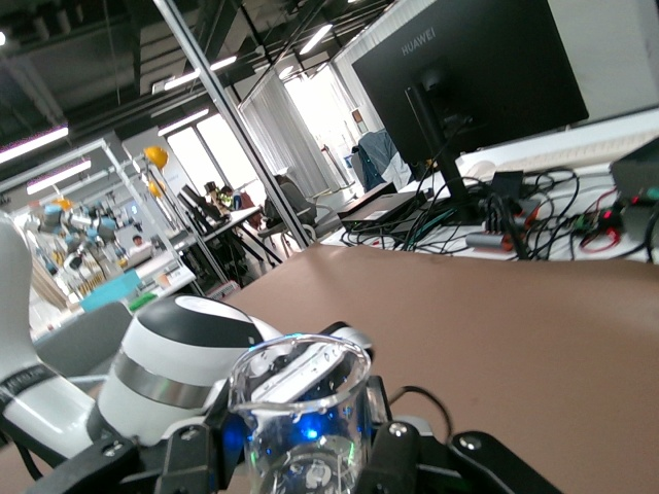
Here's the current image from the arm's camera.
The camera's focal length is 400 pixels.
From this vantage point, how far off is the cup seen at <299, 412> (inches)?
Maybe 5.0in.
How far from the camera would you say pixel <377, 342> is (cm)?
The depth is 63.7cm.
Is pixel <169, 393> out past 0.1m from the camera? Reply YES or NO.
YES
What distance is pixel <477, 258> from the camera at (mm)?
The depth is 723mm.
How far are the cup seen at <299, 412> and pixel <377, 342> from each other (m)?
Best guess: 0.526m.
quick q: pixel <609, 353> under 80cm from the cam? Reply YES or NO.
YES
